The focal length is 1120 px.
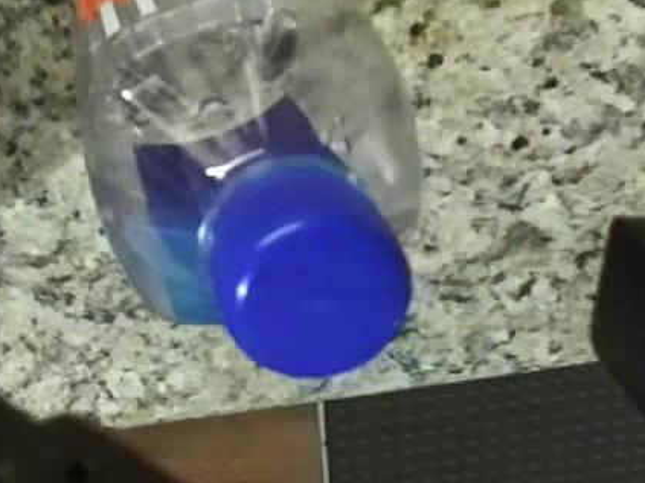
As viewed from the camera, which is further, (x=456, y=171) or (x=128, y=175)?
(x=456, y=171)

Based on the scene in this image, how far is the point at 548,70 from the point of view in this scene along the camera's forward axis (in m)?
0.370

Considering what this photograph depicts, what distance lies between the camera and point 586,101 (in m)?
0.378

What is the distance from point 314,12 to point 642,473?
0.987ft

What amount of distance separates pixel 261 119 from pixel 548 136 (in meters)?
0.202

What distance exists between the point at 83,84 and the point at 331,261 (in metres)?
0.089

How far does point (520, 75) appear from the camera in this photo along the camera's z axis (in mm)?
368

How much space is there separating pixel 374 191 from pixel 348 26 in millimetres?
32

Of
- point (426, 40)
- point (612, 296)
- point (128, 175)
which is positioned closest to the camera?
point (612, 296)

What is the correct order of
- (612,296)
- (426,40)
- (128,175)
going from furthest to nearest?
1. (426,40)
2. (128,175)
3. (612,296)

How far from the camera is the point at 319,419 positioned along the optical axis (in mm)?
412

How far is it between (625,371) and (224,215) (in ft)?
0.204

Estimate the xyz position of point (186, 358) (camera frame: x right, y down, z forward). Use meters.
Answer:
(-0.047, 0.040, 0.386)

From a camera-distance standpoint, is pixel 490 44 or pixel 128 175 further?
pixel 490 44

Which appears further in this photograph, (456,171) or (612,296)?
(456,171)

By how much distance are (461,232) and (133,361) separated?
0.118 meters

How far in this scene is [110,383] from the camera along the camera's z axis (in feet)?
1.256

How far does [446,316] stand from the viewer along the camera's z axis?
40.1 cm

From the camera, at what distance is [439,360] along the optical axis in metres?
0.409

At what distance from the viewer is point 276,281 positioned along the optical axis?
171 millimetres

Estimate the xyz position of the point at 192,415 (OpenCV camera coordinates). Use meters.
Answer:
(-0.046, 0.061, 0.396)

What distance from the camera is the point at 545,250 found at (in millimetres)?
399

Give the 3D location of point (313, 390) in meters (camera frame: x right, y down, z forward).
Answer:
(-0.004, 0.052, 0.403)
